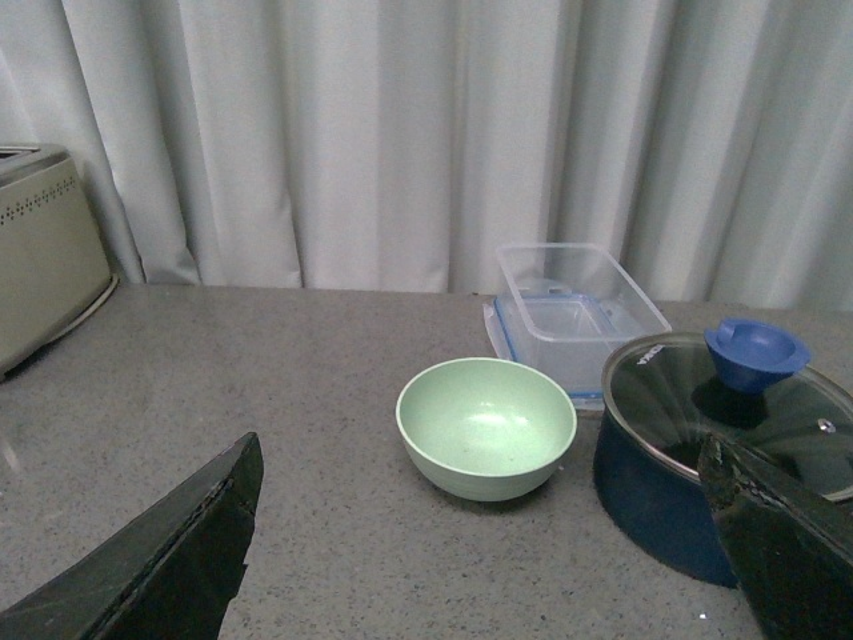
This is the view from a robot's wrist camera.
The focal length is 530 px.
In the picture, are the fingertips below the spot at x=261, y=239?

Yes.

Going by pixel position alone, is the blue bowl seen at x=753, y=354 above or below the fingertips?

In the photo, the blue bowl seen at x=753, y=354 is above the fingertips.

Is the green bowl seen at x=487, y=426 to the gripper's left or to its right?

Right, judging by the image.

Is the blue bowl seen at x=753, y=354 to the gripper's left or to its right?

Right, judging by the image.

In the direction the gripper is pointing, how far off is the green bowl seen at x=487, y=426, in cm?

Around 27.4 centimeters forward.

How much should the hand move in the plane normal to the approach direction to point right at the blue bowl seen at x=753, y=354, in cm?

The gripper should go 19.6 centimeters right and 11.0 centimeters down.

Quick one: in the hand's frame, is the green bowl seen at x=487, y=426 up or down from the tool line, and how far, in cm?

Shift 23.0 centimeters down.

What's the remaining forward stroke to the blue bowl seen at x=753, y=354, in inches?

Around 8.0 inches to go.

